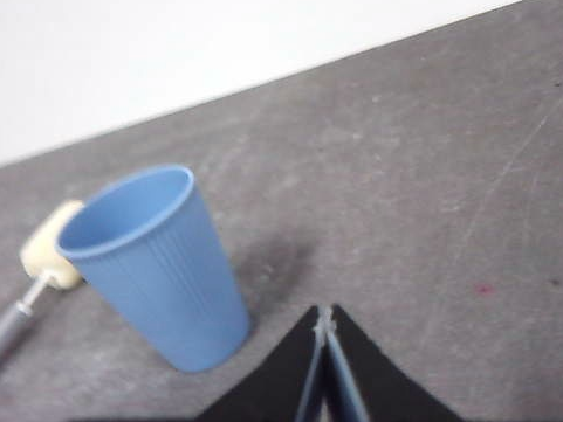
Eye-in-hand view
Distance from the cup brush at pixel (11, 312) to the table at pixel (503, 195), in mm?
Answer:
387 mm
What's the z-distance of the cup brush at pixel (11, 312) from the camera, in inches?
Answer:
17.3 in
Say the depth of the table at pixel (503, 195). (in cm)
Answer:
34.6 cm
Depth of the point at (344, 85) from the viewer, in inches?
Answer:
25.4 in
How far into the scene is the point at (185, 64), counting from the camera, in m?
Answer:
0.792 m
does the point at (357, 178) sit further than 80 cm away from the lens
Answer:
No
